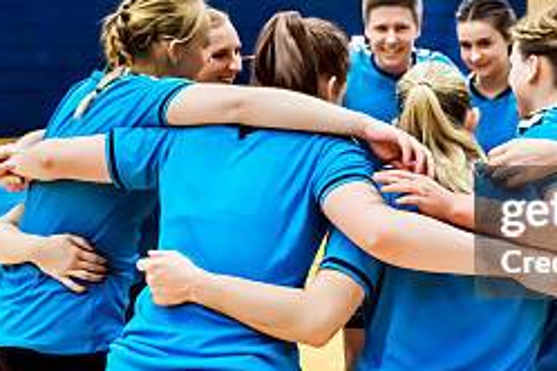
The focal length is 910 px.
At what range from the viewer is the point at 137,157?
2.12 metres

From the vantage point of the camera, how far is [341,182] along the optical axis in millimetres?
1800

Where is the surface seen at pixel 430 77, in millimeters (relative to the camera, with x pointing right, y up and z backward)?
(341, 242, -2006)

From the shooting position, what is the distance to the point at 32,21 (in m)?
15.2

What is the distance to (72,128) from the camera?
2.31 metres

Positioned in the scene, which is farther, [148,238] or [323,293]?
[148,238]

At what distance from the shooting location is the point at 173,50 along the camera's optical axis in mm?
2460

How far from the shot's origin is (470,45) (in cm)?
392

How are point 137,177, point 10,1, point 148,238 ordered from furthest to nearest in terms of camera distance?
point 10,1 → point 148,238 → point 137,177

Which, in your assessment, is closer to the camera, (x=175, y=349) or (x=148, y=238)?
(x=175, y=349)

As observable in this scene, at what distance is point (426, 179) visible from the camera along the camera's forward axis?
1.80 metres

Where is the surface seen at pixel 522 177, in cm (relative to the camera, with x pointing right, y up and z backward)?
(50, 2, -185)

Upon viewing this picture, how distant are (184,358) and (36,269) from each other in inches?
26.8

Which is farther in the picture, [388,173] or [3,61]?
[3,61]

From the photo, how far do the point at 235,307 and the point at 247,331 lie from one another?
70 mm

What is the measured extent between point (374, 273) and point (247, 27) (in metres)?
15.1

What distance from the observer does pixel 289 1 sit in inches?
677

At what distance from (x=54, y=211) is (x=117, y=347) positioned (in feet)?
1.72

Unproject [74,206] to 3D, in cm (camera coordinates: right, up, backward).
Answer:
(-51, -5, -237)

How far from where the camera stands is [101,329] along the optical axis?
7.76ft

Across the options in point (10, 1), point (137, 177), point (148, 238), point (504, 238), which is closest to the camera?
point (504, 238)

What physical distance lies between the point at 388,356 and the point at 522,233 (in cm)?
35

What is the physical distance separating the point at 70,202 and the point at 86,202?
1.6 inches
